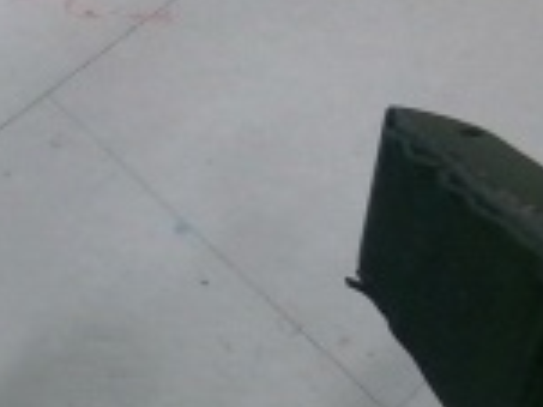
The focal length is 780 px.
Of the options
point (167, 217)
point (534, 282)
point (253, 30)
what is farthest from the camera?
point (253, 30)

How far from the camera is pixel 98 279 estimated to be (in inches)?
5.66

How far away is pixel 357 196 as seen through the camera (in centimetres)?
16.0

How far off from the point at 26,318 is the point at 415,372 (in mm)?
69

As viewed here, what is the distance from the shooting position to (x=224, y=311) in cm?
14.4

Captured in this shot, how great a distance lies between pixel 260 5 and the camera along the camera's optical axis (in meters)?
0.180

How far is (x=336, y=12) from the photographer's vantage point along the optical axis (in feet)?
0.596

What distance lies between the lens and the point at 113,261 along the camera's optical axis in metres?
0.146

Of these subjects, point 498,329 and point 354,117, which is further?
point 354,117

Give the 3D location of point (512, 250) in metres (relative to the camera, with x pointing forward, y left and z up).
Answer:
(0.087, -0.023, -0.005)

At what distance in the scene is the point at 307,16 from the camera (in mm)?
180

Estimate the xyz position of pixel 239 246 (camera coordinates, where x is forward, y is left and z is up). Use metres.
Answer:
(0.151, 0.007, -0.008)

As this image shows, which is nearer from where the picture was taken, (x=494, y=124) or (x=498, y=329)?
(x=498, y=329)

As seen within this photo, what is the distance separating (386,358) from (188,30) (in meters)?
0.081

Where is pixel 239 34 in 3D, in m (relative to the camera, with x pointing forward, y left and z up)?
(0.176, 0.008, 0.037)

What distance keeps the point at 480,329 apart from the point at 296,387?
0.054 m

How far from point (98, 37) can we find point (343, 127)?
5.6 cm

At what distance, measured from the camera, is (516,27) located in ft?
0.606

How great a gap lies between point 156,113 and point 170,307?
4.3 cm

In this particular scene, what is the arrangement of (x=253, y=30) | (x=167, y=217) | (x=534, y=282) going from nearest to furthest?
(x=534, y=282) → (x=167, y=217) → (x=253, y=30)

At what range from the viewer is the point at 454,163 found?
0.097 metres

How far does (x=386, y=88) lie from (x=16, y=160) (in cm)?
7.8
